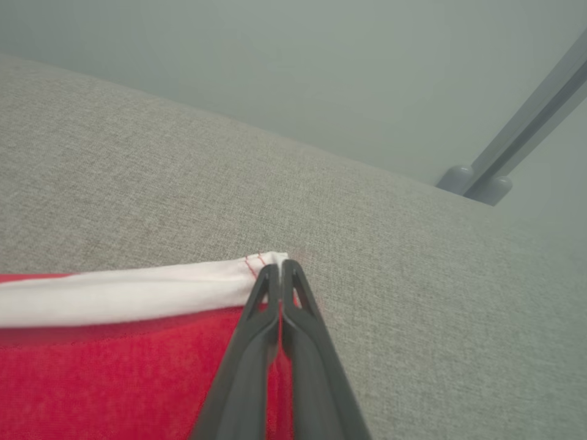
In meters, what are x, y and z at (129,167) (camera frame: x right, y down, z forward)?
(-0.079, -0.025, 0.143)

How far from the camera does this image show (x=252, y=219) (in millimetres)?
138

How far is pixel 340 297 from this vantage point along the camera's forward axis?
12.1cm

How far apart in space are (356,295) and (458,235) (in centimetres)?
7.8

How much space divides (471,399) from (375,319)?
0.04 metres

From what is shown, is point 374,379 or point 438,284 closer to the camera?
point 374,379

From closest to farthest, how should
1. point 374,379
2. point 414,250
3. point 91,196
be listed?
point 374,379, point 91,196, point 414,250

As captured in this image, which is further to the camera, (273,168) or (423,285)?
(273,168)

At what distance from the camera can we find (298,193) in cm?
15.7

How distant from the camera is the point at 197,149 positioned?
6.43 inches

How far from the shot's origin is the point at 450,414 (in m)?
0.10

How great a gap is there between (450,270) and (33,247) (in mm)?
177

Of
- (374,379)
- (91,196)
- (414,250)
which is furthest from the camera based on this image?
(414,250)

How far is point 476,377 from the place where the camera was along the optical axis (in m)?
0.11

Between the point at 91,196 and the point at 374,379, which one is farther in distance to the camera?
the point at 91,196

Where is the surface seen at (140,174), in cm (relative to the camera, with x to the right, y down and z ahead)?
(-7.2, -2.1, 14.1)

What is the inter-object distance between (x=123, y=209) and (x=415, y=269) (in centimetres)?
13.2

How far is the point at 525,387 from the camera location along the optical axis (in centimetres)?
11.5

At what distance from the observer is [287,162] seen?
0.570 feet

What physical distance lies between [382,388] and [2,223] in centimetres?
15.4

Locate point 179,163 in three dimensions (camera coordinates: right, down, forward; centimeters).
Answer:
(-5.8, -2.8, 15.3)

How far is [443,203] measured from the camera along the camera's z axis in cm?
18.2

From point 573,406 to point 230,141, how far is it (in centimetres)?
19.8
